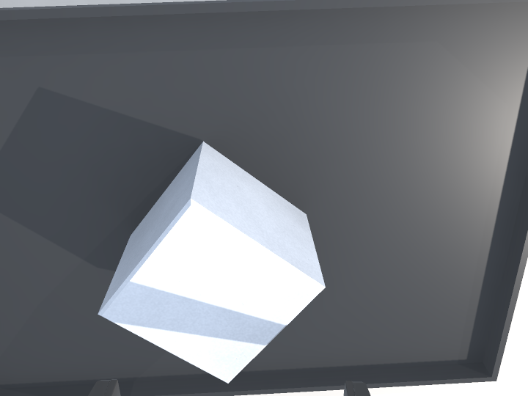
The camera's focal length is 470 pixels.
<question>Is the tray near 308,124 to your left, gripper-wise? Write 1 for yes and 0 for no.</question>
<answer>0</answer>
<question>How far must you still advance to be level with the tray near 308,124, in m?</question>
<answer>Around 0.06 metres.</answer>
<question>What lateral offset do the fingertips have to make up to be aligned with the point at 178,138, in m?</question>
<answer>0.02 metres left.</answer>
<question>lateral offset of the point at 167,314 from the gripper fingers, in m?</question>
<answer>0.02 metres left.</answer>
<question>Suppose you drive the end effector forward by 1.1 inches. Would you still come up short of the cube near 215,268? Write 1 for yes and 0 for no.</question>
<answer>0</answer>
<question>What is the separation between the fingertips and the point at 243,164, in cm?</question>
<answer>Around 8 centimetres.</answer>
